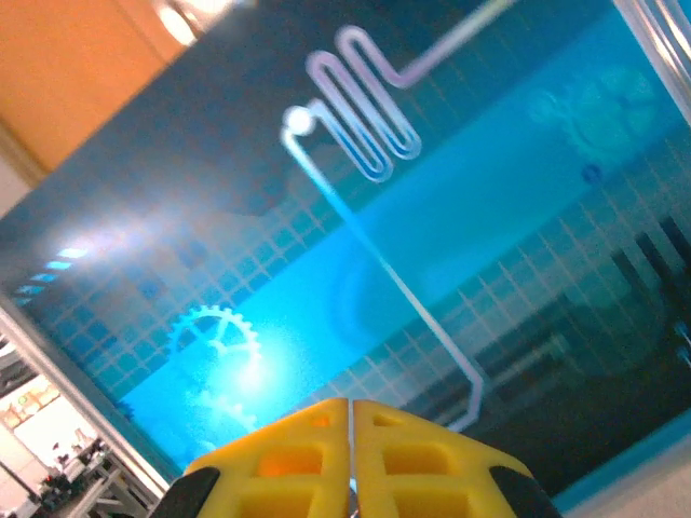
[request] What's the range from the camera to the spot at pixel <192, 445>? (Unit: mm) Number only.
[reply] 719
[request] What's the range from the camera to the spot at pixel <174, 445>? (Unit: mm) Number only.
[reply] 720
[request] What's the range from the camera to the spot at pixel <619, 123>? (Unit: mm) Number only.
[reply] 614
